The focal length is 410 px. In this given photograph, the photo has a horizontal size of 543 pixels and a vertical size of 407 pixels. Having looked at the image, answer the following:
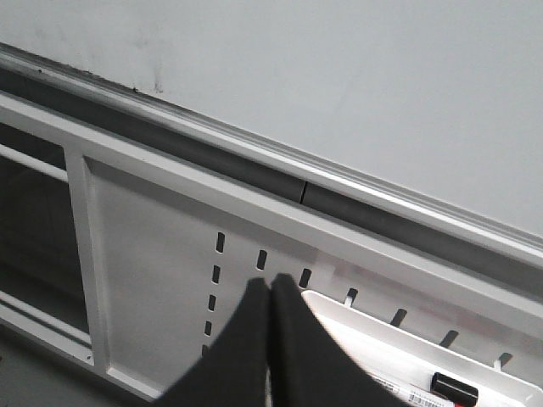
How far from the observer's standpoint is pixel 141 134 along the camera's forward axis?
32.6cm

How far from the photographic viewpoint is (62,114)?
34.9 cm

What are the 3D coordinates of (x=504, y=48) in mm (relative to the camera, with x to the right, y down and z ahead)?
(113, -72, 205)

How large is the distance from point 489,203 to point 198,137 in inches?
7.67

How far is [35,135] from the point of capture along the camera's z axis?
0.36 metres

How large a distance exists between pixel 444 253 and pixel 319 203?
0.301ft

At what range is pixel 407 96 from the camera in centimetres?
23.4

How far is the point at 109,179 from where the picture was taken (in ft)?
1.20

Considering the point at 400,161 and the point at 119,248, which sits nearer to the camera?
the point at 400,161

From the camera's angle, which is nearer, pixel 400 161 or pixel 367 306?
pixel 400 161

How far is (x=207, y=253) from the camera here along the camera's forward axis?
0.38 m

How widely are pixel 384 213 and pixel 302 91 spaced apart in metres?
0.10

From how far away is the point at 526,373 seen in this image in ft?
1.05

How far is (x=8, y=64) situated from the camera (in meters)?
0.33

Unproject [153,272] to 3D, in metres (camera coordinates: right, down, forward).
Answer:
(-0.123, 0.079, 0.421)

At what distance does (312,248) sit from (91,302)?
29.7 cm

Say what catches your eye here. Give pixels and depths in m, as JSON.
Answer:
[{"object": "white tray", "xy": [399, 360], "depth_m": 0.336}]

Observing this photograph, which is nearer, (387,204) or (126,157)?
(387,204)
